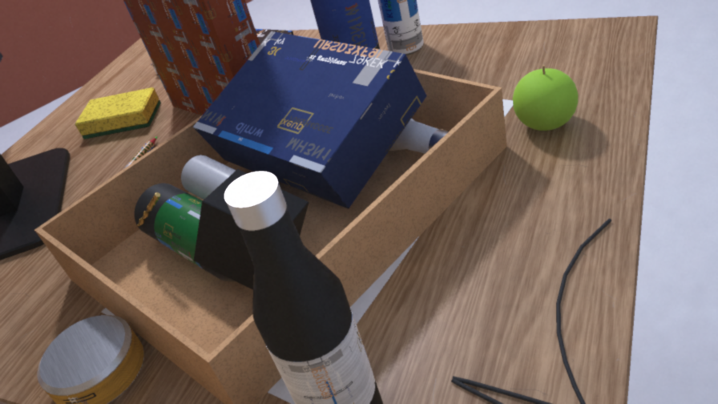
distance camera to the can near column 91, row 361 - 54.8 cm
the bottle near column 299, row 302 camera range - 37.6 cm
closer to camera (the box near column 314, row 113 vs the sponge near column 118, row 113) - the box
